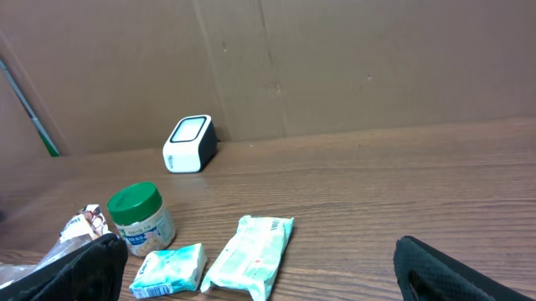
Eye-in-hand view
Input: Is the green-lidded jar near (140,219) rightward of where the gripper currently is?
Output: No.
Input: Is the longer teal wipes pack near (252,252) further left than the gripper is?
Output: Yes.
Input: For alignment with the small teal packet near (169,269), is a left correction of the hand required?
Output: Yes.
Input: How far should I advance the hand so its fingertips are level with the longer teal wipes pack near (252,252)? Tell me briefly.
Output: The longer teal wipes pack near (252,252) is 16.3cm ahead.
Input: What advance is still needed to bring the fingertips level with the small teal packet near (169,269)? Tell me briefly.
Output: Approx. 14.7cm.
